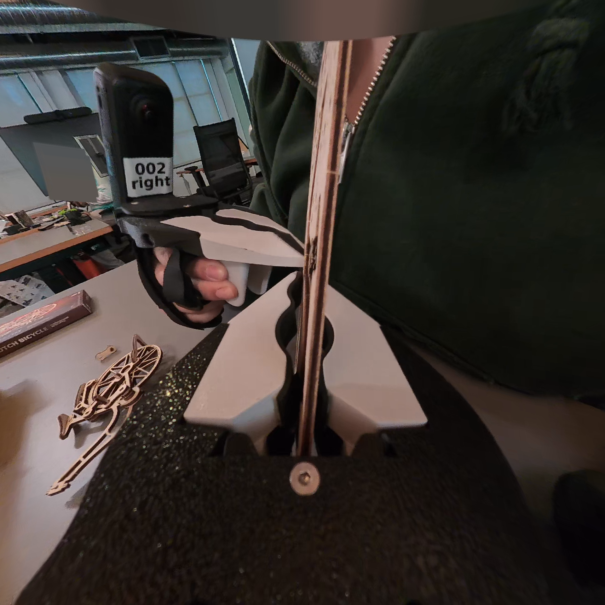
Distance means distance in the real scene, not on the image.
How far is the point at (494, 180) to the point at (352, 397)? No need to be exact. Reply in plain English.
The 3D distance between the point at (494, 180) and the point at (352, 397) comes to 12 cm.
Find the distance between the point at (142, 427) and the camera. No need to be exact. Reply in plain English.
The camera sees the point at (142, 427) at a depth of 6 cm.
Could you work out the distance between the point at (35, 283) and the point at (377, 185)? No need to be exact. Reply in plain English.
A straight line from the point at (35, 283) to the point at (377, 185) would be 296 cm long.
